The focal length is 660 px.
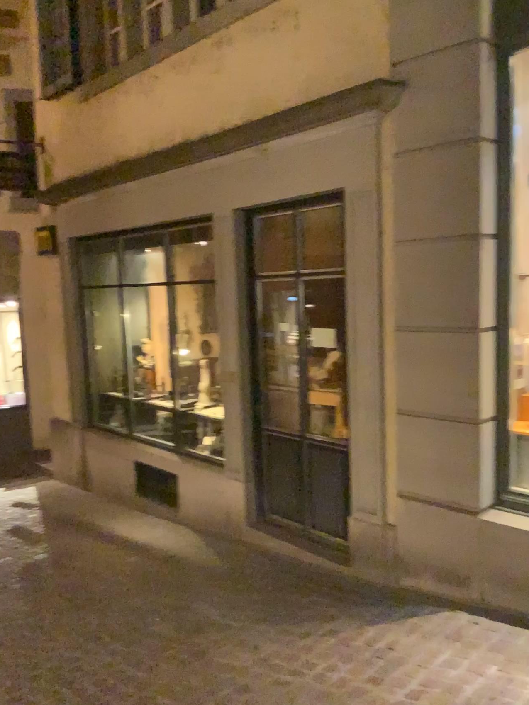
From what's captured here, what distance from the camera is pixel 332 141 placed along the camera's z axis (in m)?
3.97

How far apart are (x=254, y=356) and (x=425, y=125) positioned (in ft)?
6.63

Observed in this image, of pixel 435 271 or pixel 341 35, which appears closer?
pixel 435 271

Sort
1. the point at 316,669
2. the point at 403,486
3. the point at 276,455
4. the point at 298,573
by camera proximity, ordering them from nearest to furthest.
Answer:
the point at 316,669
the point at 403,486
the point at 298,573
the point at 276,455

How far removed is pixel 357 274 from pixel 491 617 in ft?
6.50

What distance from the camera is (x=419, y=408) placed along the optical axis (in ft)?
12.3

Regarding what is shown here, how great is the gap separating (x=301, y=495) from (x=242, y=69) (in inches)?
117

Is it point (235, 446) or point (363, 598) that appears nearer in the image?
point (363, 598)

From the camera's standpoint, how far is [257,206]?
457 cm

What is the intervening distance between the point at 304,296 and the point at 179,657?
7.60ft

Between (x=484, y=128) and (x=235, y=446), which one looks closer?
(x=484, y=128)

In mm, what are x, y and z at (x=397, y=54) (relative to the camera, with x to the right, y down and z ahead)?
(719, -1612, 3612)

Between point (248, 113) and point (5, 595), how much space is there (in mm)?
3593

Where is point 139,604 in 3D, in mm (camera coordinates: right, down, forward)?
(-749, 1510, 3958)

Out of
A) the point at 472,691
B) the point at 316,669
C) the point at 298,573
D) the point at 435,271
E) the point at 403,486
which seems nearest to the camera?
the point at 472,691

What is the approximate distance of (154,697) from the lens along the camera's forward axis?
9.67ft

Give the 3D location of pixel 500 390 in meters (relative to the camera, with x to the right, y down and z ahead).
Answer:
(1.25, 0.20, 3.54)

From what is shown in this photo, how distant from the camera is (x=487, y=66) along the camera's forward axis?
10.8 feet

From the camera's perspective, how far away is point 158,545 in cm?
496

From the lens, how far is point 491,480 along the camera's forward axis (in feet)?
11.6

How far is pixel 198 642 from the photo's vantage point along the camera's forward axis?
3.42 m

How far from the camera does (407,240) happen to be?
12.1 feet

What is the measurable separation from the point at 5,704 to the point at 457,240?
313 cm
